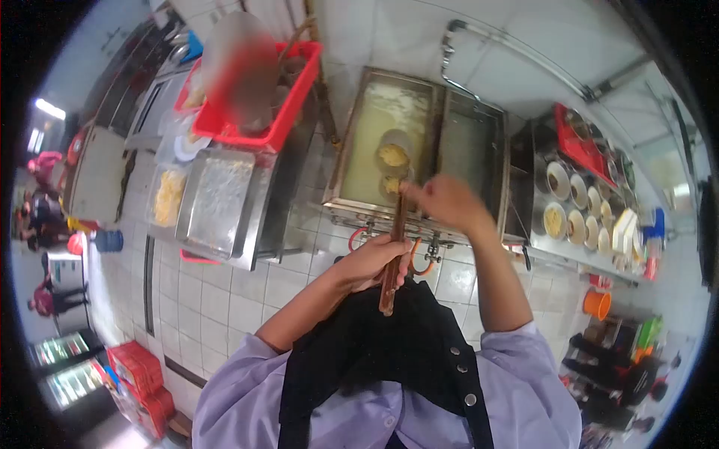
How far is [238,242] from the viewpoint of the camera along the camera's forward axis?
691 mm

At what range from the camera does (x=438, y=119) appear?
2.509 feet

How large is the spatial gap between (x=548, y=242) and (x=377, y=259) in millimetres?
823

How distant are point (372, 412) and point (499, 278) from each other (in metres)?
0.270

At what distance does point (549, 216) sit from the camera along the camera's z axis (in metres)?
0.716

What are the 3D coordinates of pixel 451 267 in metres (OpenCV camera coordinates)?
(0.616, 0.245, 1.552)

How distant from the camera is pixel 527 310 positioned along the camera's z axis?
328 mm

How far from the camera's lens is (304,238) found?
1.558 meters

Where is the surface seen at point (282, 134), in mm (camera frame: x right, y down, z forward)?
(-275, -334, 689)

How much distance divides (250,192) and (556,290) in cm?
221.8

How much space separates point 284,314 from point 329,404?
22.6 cm

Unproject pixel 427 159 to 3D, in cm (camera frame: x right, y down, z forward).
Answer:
(21.8, -25.6, 75.4)

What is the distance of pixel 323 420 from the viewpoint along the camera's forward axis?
0.167 m

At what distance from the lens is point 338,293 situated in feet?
1.233

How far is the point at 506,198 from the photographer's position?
2.489ft

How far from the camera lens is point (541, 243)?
0.747m
